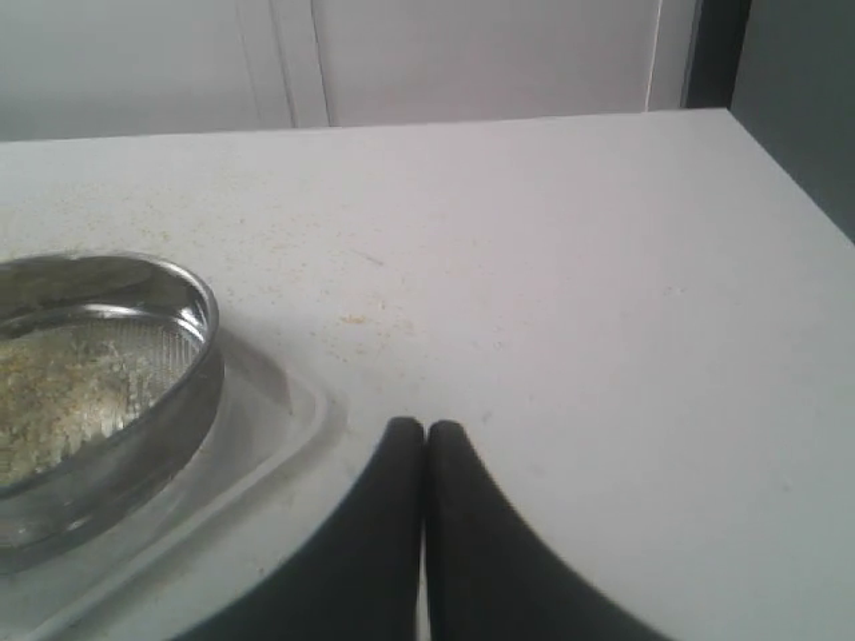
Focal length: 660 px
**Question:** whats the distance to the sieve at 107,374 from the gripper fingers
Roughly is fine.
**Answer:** The gap is 0.30m.

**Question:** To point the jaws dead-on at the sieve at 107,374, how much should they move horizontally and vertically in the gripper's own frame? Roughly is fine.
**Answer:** Move 0.17m left and 0.10m down.

